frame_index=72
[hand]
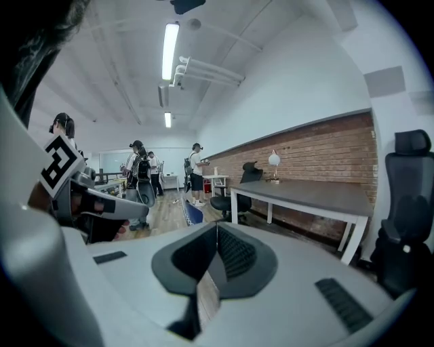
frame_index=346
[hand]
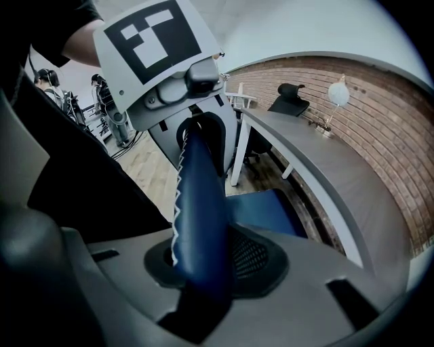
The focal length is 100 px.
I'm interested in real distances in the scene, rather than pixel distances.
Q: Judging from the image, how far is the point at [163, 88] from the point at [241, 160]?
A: 0.80 metres
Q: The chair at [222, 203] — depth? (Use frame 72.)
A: 1.34 metres
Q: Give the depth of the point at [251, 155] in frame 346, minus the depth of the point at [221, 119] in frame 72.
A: -1.27 metres
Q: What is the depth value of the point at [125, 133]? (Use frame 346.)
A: 1.59 metres
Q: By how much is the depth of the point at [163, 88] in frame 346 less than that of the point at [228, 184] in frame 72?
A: 2.66 metres
